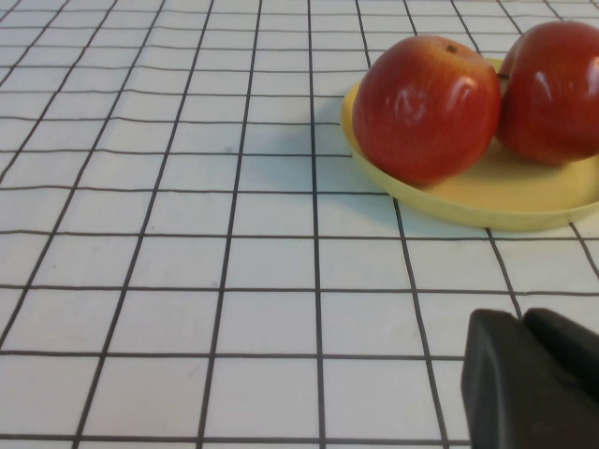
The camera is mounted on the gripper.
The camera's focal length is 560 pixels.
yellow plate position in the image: (x=505, y=200)
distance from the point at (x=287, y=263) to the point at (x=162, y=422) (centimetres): 10.4
